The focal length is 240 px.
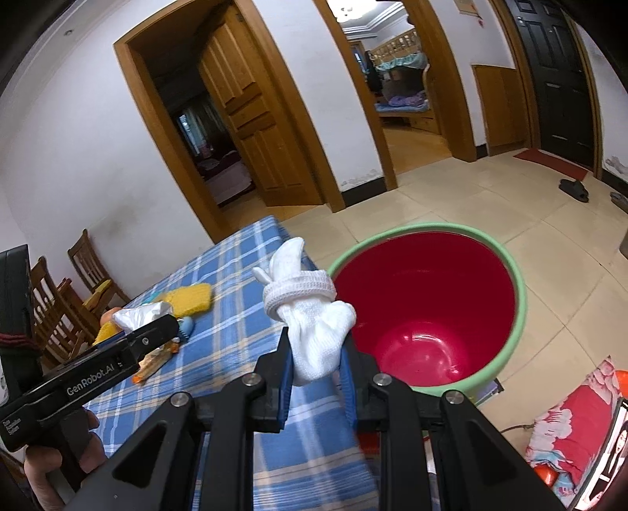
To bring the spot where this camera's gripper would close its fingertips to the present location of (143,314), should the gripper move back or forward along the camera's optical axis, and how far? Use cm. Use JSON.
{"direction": "forward", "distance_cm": 2.6}

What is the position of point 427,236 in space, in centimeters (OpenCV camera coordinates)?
(16.3, -5.3, 31.8)

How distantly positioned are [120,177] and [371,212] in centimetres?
181.1

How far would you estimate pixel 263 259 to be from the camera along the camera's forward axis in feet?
1.239

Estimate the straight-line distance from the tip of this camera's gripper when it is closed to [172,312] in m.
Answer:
0.126

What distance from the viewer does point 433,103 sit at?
2.295 m

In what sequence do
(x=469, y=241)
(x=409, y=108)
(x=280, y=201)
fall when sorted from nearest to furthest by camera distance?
1. (x=469, y=241)
2. (x=280, y=201)
3. (x=409, y=108)

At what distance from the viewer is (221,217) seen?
173.7 centimetres

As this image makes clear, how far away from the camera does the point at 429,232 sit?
0.313m

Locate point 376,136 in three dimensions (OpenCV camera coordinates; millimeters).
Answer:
(426, -950, 1441)

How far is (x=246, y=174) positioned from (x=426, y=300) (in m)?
3.322

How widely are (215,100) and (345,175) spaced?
148.3cm

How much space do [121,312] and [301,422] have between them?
0.605 feet

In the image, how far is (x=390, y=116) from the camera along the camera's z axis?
3536 mm

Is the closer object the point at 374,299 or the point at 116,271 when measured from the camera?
the point at 374,299

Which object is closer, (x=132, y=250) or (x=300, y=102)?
(x=300, y=102)

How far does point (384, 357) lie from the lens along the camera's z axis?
43.4 centimetres

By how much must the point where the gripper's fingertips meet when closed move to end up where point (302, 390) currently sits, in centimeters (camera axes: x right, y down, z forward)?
(-1.2, 6.3, 5.8)

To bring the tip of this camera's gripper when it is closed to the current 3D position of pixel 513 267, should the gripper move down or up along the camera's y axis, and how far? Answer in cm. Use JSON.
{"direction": "up", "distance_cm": 4.3}

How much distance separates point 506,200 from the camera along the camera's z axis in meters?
1.093

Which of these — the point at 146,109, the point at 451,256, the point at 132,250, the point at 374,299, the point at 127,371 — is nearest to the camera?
the point at 127,371

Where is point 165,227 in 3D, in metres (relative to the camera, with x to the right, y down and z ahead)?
(-1.098, -0.340, 1.502)

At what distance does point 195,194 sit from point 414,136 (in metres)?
2.885

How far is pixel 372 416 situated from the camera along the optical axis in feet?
0.214

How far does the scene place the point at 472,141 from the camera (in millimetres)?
1536

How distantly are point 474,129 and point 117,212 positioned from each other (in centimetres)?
298.6

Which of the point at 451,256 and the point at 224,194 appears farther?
the point at 224,194
